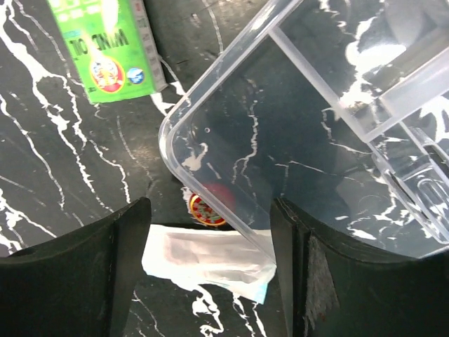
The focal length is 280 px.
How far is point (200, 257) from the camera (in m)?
0.170
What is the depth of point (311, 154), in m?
0.135
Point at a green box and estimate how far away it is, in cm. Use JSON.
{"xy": [106, 33], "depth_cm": 10.6}
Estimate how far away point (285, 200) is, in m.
0.137
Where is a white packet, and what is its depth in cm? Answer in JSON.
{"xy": [183, 255], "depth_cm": 17.3}
